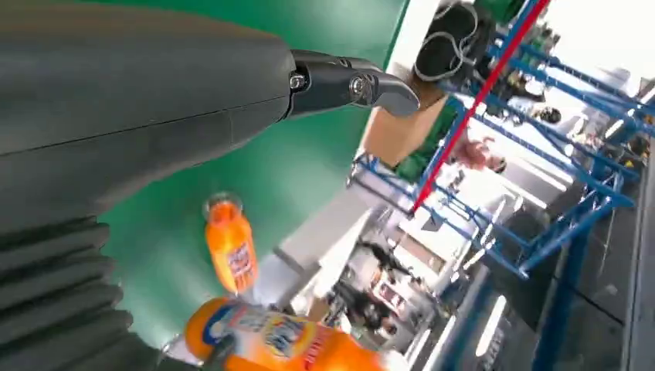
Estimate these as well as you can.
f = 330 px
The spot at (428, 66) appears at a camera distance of 0.98 m.
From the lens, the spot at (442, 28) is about 0.93 m away.
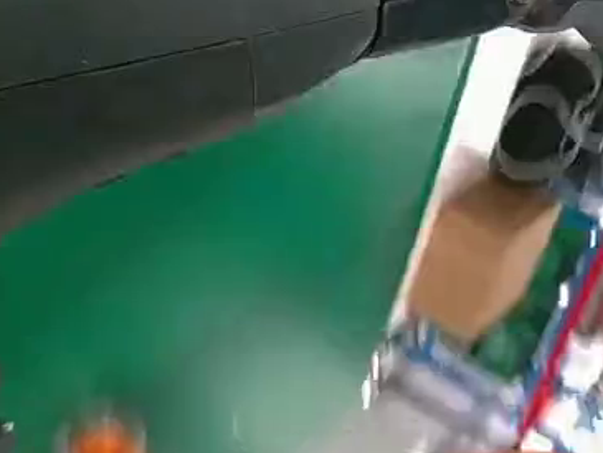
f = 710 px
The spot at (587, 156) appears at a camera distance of 1.04 m.
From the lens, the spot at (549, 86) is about 1.03 m away.
